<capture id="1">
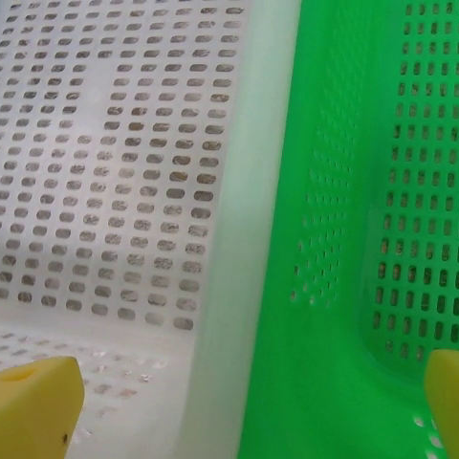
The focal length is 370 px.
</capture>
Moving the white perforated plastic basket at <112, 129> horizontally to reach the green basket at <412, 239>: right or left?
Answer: right
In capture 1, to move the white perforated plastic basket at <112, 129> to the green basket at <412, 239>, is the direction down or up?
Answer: down
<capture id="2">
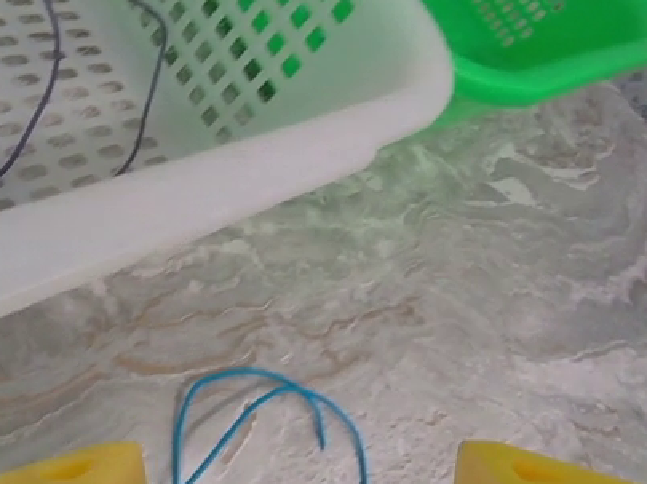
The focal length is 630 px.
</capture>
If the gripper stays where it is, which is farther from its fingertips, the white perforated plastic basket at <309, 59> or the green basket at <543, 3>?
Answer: green basket
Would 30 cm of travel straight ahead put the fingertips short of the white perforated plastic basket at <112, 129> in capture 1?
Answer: no
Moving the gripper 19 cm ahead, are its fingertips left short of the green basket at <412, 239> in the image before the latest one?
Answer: no
